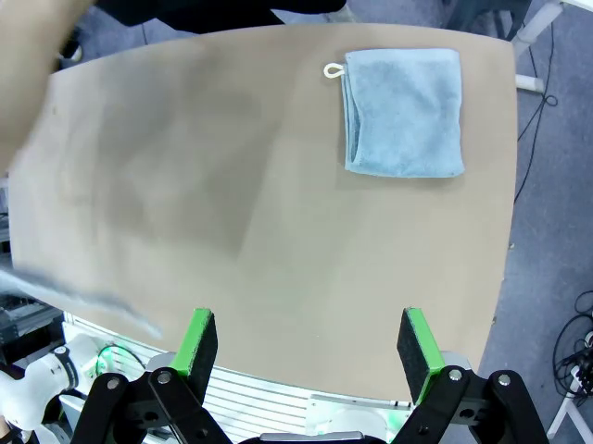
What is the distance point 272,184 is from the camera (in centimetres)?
50.6

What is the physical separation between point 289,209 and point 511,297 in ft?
4.112

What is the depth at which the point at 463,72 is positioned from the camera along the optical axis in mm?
415

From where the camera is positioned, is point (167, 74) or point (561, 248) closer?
point (167, 74)

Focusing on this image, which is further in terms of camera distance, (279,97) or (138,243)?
(138,243)

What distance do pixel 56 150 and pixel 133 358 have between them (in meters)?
0.591

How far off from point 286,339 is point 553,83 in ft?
4.972

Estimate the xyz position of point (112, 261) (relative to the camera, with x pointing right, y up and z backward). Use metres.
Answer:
(-0.379, -0.066, -0.612)

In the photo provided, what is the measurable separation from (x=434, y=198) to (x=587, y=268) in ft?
4.435

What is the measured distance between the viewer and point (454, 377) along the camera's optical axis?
0.286 feet

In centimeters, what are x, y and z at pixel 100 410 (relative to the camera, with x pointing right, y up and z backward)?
(-5.6, -5.1, -7.3)

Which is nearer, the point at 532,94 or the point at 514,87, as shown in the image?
the point at 514,87

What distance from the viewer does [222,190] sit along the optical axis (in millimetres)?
529

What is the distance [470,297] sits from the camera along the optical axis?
0.451 meters

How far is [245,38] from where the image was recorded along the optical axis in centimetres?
48.9

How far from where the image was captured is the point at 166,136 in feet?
1.785

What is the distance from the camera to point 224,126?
0.515m
